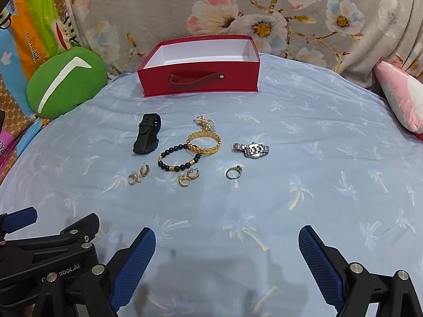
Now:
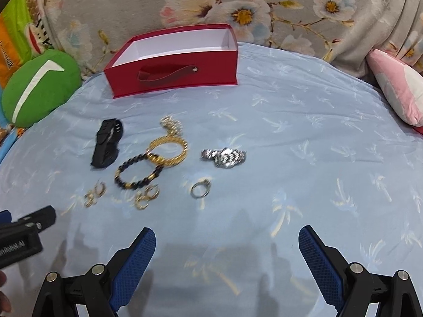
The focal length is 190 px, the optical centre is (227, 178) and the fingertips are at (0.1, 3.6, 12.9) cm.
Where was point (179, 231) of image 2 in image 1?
[216, 203]
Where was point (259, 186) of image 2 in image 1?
[279, 172]
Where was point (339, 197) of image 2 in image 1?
[342, 185]
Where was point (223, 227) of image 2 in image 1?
[252, 201]
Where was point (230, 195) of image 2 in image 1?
[257, 178]
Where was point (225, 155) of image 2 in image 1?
[252, 148]
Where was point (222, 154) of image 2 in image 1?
[250, 147]
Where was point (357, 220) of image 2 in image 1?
[357, 203]
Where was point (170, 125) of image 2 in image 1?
[204, 123]
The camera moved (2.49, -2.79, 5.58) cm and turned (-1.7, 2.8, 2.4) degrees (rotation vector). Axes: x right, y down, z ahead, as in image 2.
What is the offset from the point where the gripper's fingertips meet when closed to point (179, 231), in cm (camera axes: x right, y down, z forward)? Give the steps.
In image 1: (216, 203)
Lens distortion: too large to triangulate
Estimated depth ≈ 17.8 cm
Right of the camera ≈ -4.8 cm
Down from the camera ≈ 5.2 cm
From the fingertips = (right, down, depth) - fingertips = (-4.8, 5.2, 17.8) - (0.1, 3.6, 12.9) = (-4.9, 1.6, 4.9) cm
Would closing now pinch that exact spot? no
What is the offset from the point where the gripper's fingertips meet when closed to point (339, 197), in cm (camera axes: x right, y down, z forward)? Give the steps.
In image 1: (342, 185)
Lens distortion: too large to triangulate
Estimated depth ≈ 20.6 cm
Right of the camera ≈ 13.9 cm
Down from the camera ≈ 2.3 cm
From the fingertips = (right, down, depth) - fingertips = (13.9, 2.3, 20.6) - (0.1, 3.6, 12.9) = (13.8, -1.3, 7.7) cm
Would closing now pinch that exact spot? no
